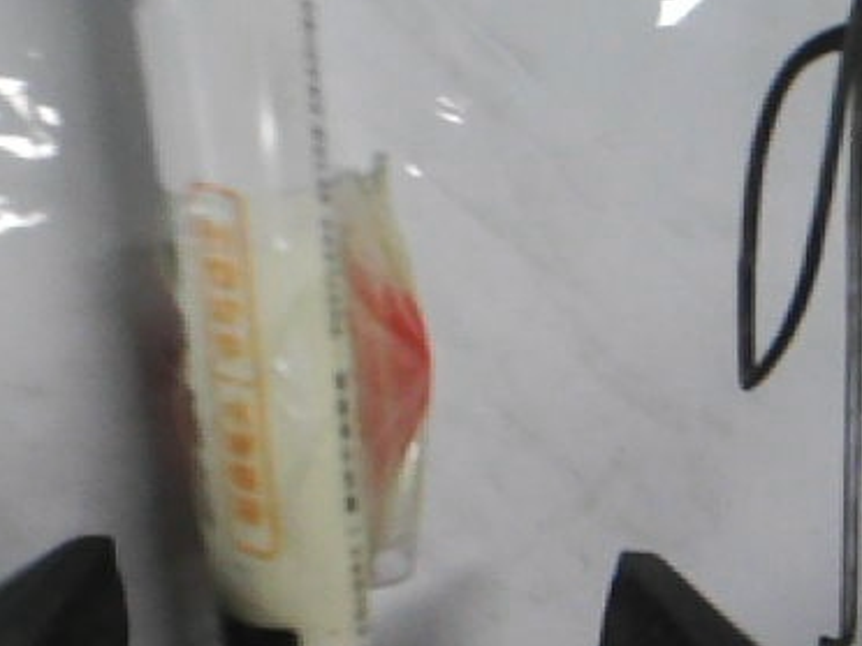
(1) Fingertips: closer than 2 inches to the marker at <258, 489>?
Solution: Yes.
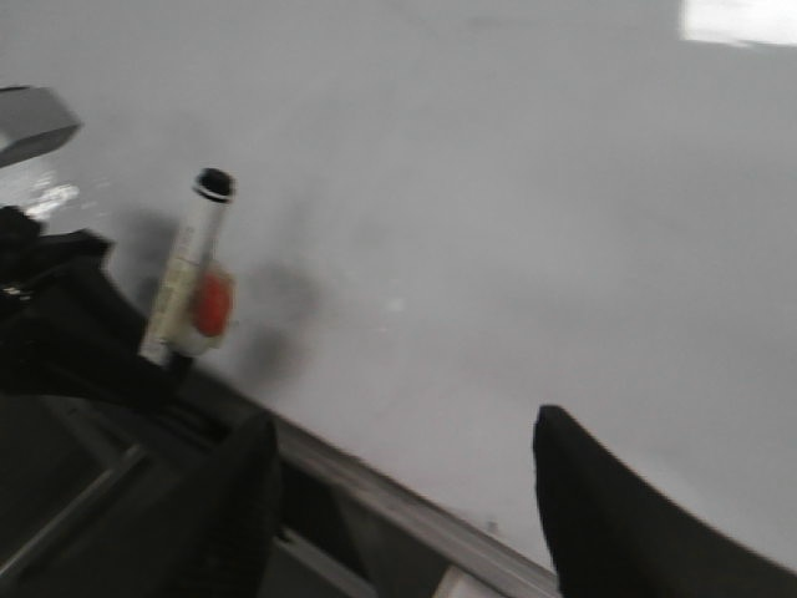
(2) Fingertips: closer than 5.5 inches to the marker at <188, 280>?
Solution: No.
